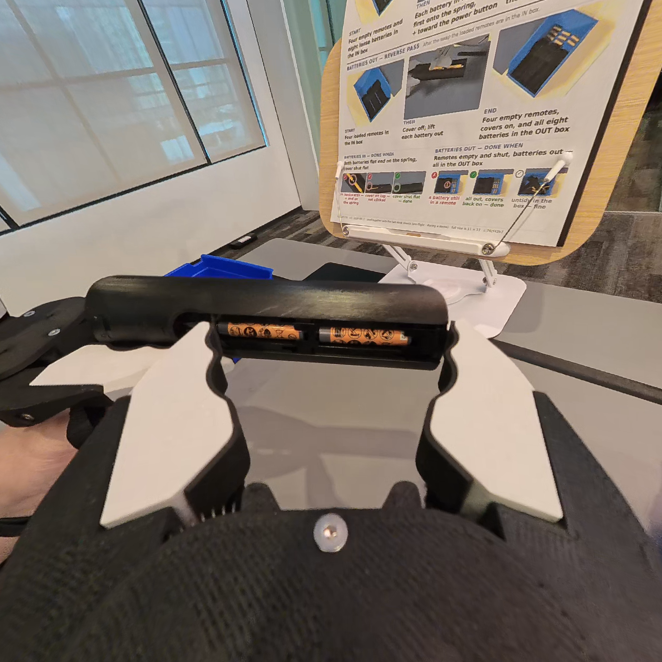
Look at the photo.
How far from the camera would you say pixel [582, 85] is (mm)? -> 228 millimetres.
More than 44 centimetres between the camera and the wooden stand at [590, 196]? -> No.
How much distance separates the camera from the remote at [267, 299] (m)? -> 0.132 metres.
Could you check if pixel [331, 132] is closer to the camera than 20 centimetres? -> No.
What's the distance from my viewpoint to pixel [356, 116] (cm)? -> 36.6 centimetres.
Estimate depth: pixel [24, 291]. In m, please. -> 2.077 metres.
